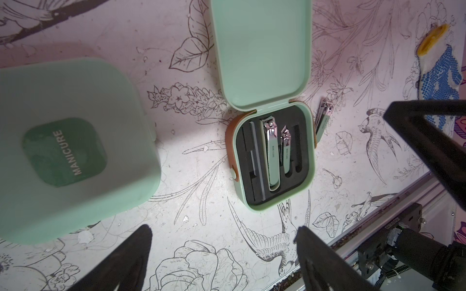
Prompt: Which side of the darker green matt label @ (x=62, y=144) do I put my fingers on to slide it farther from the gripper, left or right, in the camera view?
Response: right

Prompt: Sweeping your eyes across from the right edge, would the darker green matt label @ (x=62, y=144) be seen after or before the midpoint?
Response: after

